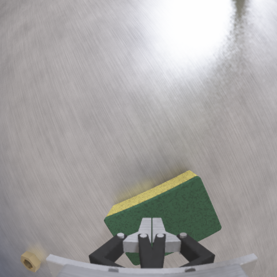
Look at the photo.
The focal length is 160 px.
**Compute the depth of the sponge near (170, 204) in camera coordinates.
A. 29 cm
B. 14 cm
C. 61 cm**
B. 14 cm

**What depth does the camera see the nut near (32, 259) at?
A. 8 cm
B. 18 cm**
B. 18 cm

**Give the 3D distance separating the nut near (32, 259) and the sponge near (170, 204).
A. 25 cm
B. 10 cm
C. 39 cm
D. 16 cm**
A. 25 cm

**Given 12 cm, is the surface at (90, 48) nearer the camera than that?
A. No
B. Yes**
A. No

